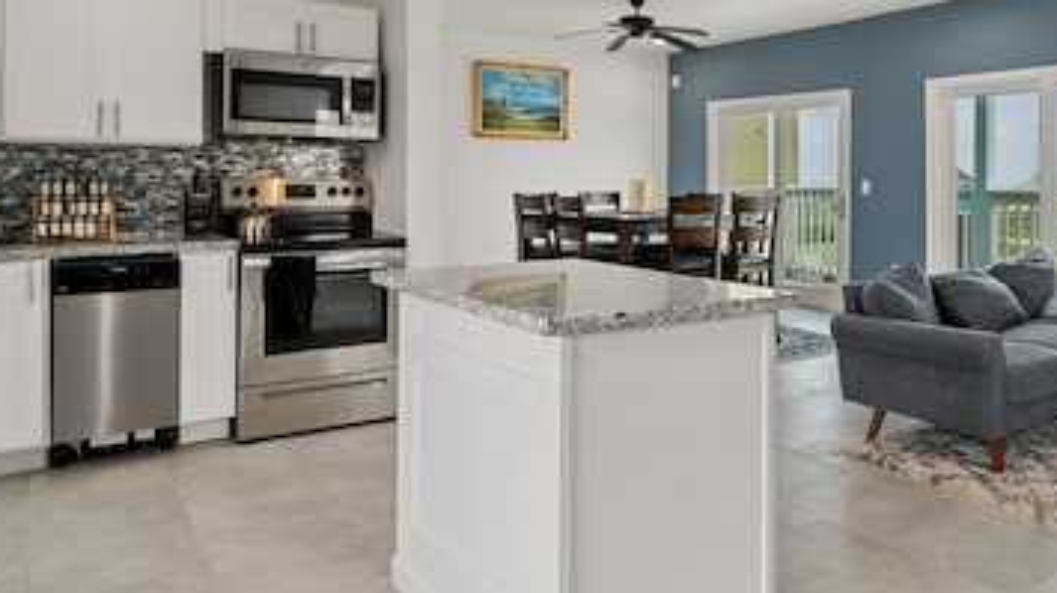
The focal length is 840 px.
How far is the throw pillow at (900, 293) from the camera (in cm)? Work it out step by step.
Edge pixels: (858, 294), (934, 294)
Real size ~ 33.6 cm
Size in pixels = 934 - 858 = 76 px
Distance = focal length * real size / size in pixels = 840 * 33.6 / 76 = 371.4 cm
